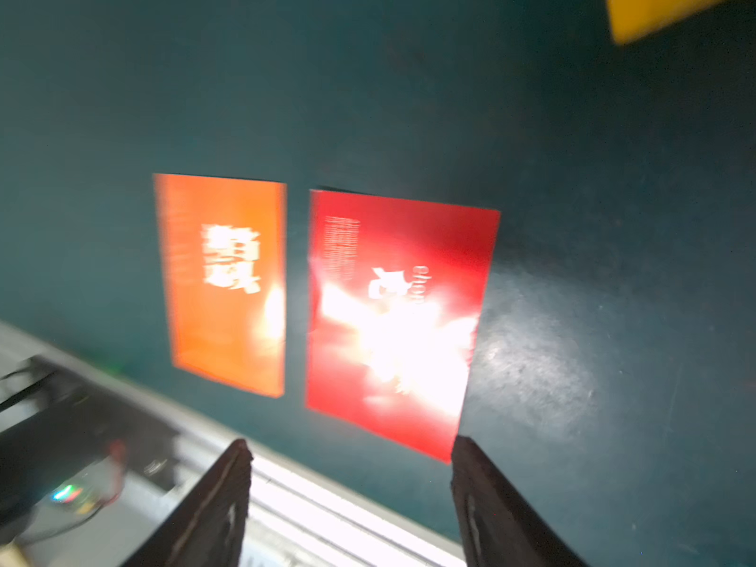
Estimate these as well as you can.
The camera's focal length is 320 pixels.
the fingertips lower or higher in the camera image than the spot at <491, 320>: lower
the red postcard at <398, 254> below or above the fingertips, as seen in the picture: above
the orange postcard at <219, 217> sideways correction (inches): left: 3.5
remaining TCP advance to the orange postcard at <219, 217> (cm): 16.0
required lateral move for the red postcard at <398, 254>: right
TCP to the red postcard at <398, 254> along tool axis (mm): 113
